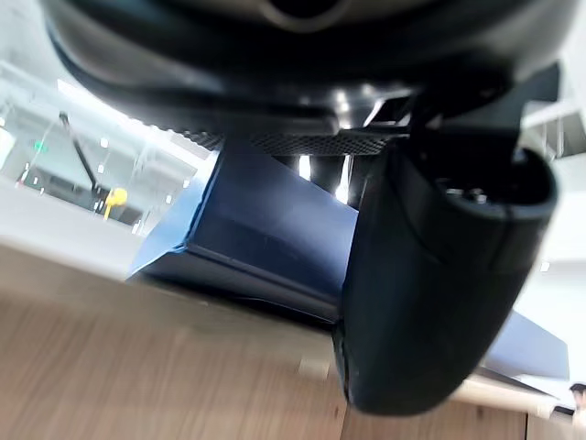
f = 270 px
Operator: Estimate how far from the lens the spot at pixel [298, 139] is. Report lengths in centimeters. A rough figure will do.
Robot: 8cm.
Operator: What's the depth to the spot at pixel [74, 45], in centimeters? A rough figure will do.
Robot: 4cm.
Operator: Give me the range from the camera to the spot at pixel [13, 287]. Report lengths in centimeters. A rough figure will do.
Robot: 10cm.
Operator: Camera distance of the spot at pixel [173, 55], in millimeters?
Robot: 41mm.
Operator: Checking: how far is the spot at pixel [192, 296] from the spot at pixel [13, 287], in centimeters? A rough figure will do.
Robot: 8cm.
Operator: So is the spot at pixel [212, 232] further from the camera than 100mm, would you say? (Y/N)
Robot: N.
